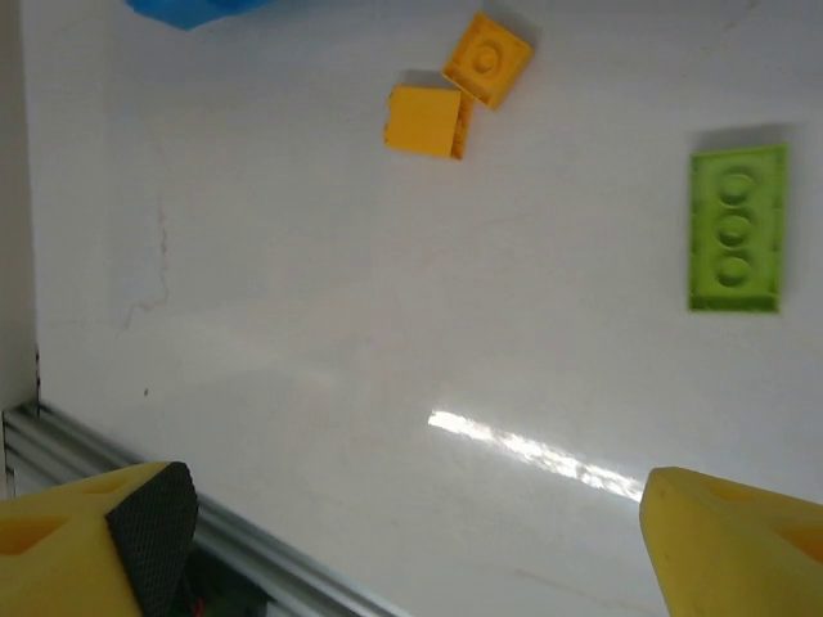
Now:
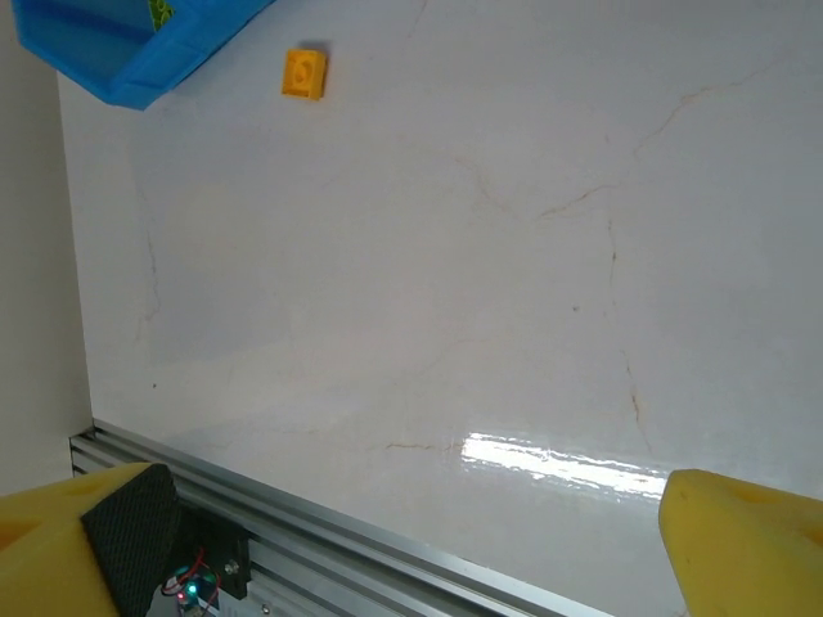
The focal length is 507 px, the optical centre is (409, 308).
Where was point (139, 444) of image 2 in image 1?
[112, 450]
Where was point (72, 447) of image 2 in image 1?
[6, 424]
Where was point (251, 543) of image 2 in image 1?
[269, 607]
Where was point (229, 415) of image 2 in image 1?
[263, 463]
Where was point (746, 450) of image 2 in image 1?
out of view
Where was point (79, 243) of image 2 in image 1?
[37, 177]
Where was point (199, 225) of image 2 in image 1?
[252, 214]
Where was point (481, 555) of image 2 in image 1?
out of view
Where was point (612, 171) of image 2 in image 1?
out of view
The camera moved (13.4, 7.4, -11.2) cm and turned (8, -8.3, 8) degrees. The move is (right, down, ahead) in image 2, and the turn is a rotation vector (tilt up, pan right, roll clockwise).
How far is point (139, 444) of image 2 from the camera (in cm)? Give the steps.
Match in image 1: (112, 450)
Lens distortion: small
Corrected for the turn = (112, 450) rotated by (-8, 8.3, -8) degrees = (217, 552)
Shift in y = 552 - 444 = 108 px
Pixels from centre = 552 - 308 = 244 px
Depth = (focal length * move down - pixels from centre * move ahead) / shift = (507 * 7.4 - 244 * (-11.2)) / 108 = (3751.8 - (-2732.8)) / 108 = 6484.6 / 108 = 60.0 cm
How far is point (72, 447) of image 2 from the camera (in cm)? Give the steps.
Match in image 1: (6, 424)
Lens distortion: small
Corrected for the turn = (6, 424) rotated by (-8, 8.3, -8) degrees = (122, 535)
Shift in y = 535 - 447 = 88 px
Pixels from centre = 535 - 308 = 227 px
Depth = (focal length * move down - pixels from centre * move ahead) / shift = (507 * 7.4 - 227 * (-11.2)) / 88 = (3751.8 - (-2542.4)) / 88 = 6294.2 / 88 = 71.5 cm
